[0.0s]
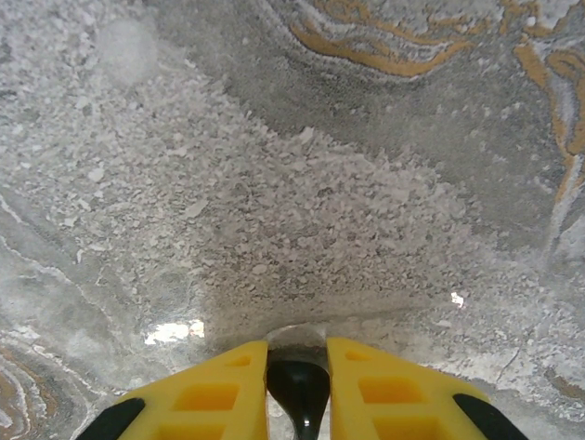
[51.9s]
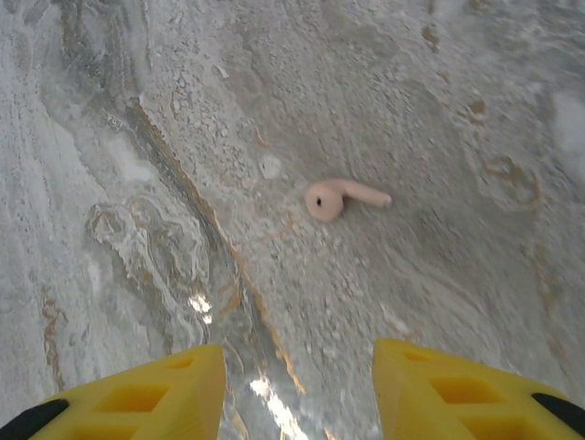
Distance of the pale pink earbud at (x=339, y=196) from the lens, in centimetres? 14 cm
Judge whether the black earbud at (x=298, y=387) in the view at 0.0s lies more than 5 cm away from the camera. Yep
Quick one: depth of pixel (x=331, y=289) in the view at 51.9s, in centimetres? 15 cm
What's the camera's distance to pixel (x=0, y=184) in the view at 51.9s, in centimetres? 23 cm
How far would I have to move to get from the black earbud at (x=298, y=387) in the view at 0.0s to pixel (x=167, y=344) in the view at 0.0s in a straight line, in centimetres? 4 cm
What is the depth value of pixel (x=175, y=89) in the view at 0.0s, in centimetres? 7 cm
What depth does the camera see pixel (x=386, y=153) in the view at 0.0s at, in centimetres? 8 cm
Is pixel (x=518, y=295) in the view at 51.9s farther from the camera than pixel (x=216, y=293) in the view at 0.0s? Yep
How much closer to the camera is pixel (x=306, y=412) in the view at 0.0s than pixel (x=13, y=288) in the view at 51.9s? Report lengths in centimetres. 13 cm
